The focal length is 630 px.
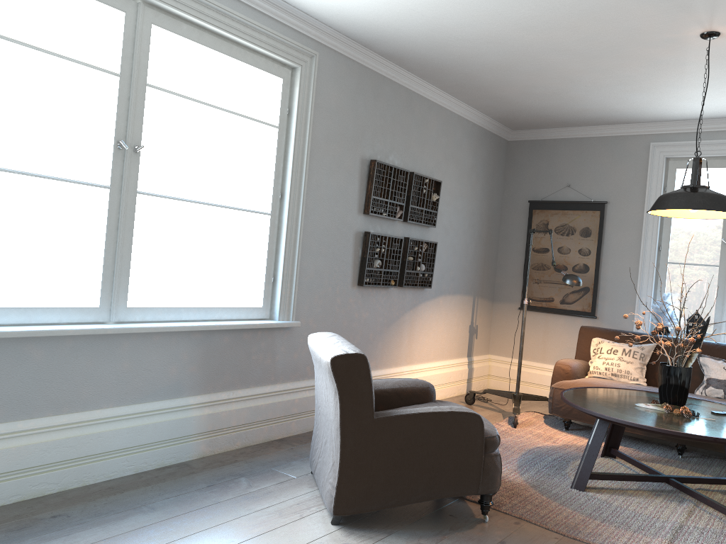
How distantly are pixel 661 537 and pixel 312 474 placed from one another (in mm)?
1783

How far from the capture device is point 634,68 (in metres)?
4.43

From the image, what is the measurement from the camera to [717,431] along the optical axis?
3.27m

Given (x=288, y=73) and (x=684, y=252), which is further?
(x=684, y=252)

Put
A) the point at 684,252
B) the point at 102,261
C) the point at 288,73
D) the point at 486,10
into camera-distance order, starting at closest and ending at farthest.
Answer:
1. the point at 102,261
2. the point at 486,10
3. the point at 288,73
4. the point at 684,252

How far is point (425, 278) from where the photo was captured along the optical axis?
5442 mm

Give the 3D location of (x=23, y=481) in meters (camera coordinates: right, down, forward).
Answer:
(-1.52, 0.95, 2.81)

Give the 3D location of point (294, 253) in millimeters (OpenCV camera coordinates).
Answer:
(-451, -92, 4143)

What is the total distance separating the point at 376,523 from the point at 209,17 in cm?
277

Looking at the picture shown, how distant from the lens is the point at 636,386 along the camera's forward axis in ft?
15.9

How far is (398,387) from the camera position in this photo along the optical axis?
139 inches

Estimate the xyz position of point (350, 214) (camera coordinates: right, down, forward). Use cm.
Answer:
(-9, -39, 463)

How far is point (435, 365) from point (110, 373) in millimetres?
3274

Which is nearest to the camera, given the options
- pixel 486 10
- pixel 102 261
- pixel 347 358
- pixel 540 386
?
pixel 347 358

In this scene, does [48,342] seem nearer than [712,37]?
Yes

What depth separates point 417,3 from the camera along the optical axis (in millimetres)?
3680

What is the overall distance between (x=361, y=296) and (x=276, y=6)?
212cm

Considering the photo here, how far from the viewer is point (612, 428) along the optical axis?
430 centimetres

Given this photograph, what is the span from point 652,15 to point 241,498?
342 centimetres

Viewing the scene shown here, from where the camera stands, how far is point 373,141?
479 cm

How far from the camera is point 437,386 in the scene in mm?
5792

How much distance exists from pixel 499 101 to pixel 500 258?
1806 mm

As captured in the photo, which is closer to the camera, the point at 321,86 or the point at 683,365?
the point at 683,365
